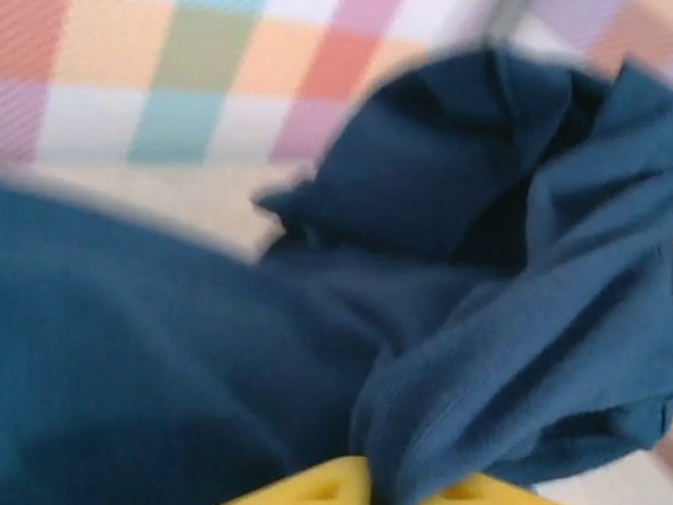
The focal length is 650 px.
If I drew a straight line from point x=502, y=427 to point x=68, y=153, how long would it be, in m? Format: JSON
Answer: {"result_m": 0.600}
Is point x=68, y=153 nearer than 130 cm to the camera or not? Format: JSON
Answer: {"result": true}
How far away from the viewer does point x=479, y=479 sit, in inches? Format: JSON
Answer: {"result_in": 3.2}
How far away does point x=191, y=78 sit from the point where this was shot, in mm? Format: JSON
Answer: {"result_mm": 627}
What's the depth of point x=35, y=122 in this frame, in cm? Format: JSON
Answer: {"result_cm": 56.7}
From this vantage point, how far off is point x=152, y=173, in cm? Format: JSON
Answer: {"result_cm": 64.5}
